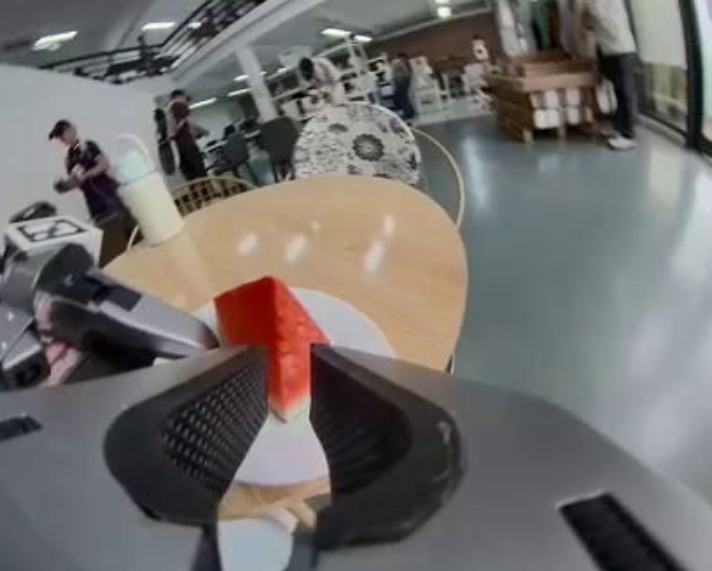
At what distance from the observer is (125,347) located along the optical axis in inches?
4.87

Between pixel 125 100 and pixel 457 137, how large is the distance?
4.858 metres

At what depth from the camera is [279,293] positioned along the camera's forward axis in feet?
0.449

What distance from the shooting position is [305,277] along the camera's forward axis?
256mm

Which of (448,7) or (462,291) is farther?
(448,7)

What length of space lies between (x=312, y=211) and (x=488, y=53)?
252.66 inches

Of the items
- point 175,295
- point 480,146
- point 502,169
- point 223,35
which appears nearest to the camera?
point 175,295

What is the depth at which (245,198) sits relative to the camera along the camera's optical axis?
48.9 cm

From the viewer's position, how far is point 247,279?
26.8cm

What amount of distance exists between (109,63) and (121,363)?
684.5cm

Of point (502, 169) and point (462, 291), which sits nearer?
point (462, 291)

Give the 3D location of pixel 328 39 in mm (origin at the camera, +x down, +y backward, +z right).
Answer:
(-4593, -3668, -277)

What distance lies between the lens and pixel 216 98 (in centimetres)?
412.4

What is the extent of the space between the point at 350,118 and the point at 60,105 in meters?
4.020

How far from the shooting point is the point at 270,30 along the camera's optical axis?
9.094ft

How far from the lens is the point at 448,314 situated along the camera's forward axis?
0.197 m

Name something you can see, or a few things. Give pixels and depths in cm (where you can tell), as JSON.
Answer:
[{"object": "plate", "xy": [354, 323], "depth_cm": 20.2}, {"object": "watermelon", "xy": [272, 342]}]

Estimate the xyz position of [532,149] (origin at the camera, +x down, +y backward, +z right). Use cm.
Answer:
(-109.4, -206.8, 165.6)
